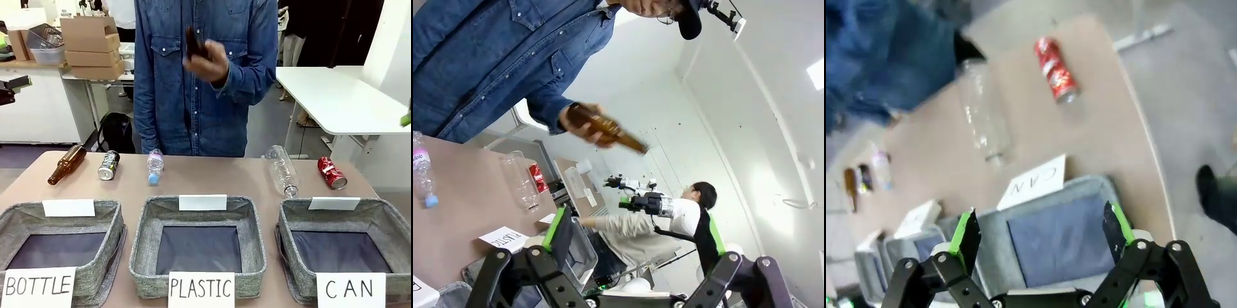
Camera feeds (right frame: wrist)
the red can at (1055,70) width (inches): 1.9
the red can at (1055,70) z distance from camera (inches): 17.0
